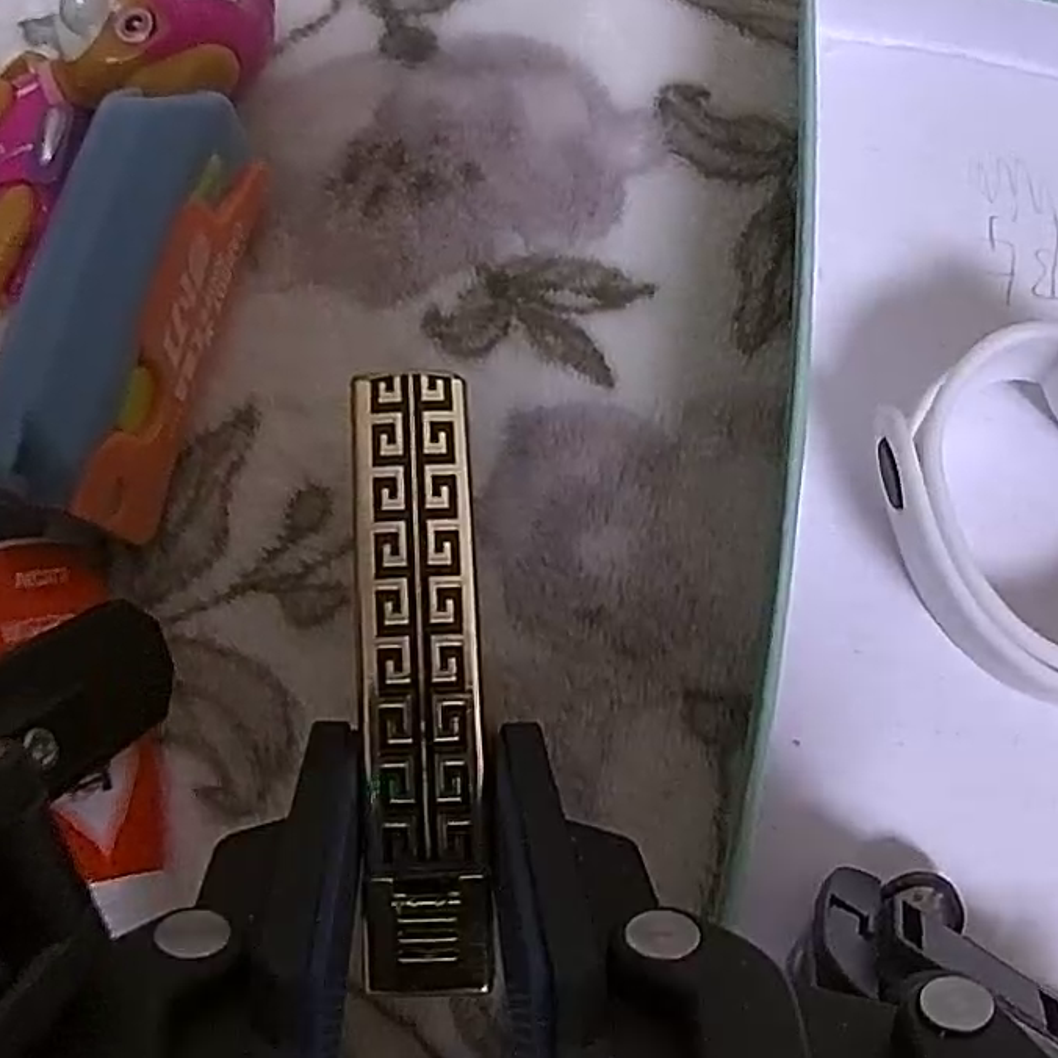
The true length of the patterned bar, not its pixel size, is 80 mm.
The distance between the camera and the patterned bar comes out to 118 mm.
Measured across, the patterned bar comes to 15 mm.
